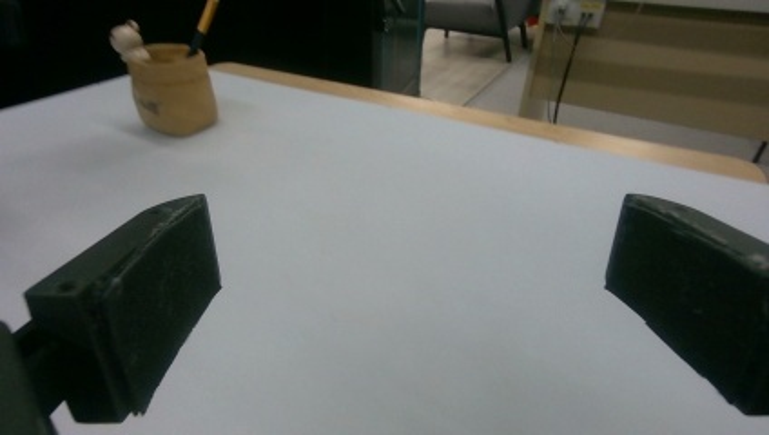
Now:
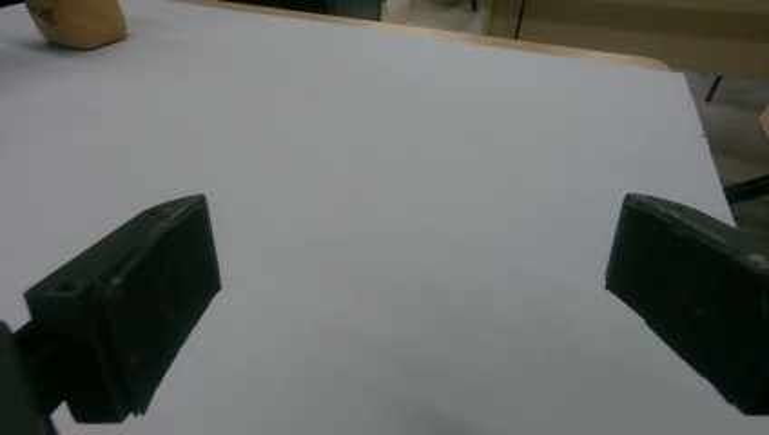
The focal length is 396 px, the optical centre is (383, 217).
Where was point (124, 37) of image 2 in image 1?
[214, 122]
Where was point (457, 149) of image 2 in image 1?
[575, 287]
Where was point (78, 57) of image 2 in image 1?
[174, 144]
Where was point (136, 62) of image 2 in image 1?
[229, 153]
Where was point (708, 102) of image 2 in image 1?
[755, 165]
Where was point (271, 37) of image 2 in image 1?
[353, 126]
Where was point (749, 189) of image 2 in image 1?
out of view
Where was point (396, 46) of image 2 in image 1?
[479, 143]
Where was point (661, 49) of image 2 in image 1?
[709, 116]
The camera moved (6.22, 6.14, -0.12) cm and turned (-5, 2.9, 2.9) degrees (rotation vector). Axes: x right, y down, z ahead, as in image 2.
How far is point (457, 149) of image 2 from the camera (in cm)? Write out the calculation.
Same point in image 1: (575, 287)
Lens distortion: small
Corrected for the turn = (575, 287) rotated by (5, -2.9, -2.9) degrees = (551, 242)
Disparity in x = 551 − 457 = 94 px
Pixels from centre = 551 − 383 = 168 px
Depth = (focal length × move right − pixels from centre × move ahead) / disparity = (396 × 6.22 − 168 × (-0.12)) / 94 = (2463.12 − (-20.16)) / 94 = 2483.28 / 94 = 26.4 cm
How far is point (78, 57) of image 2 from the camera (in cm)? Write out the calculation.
Same point in image 1: (174, 144)
Lens distortion: small
Corrected for the turn = (174, 144) rotated by (5, -2.9, -2.9) degrees = (139, 117)
Disparity in x = 139 − 78 = 61 px
Pixels from centre = 139 − 383 = -244 px
Depth = (focal length × move right − pixels from centre × move ahead) / disparity = (396 × 6.22 − (-244) × (-0.12)) / 61 = (2463.12 − 29.28) / 61 = 2433.84 / 61 = 39.9 cm
